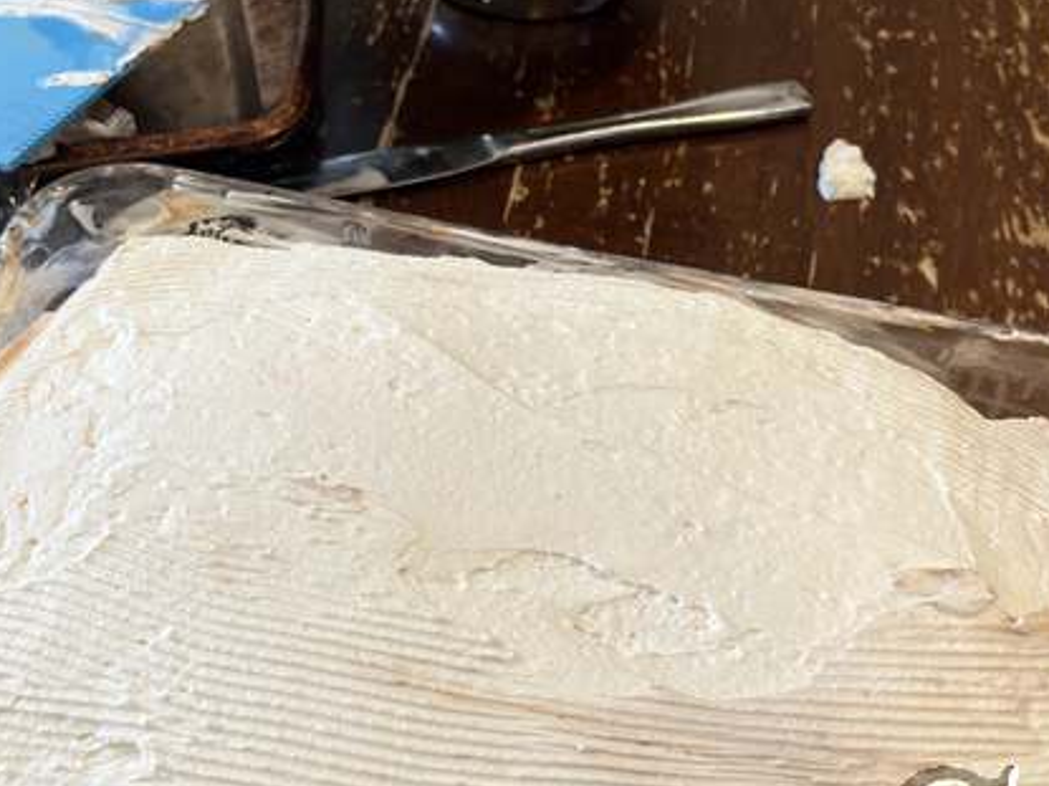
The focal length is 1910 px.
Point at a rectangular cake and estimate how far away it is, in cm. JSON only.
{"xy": [509, 673], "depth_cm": 41.0}
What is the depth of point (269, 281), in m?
0.469
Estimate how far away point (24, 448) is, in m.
0.442
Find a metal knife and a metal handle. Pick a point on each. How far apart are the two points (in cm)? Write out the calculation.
Metal knife: at (544, 140), depth ~ 59.0 cm
Metal handle: at (658, 122), depth ~ 59.7 cm
Offset in the image plane ~ 3.7 cm
Depth offset = 59.7 - 59.0 = 0.7 cm
Total distance = sqrt(offset in the image plane**2 + depth offset**2) = sqrt(3.7**2 + 0.7**2) = 3.8 cm
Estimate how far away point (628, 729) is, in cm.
40.4
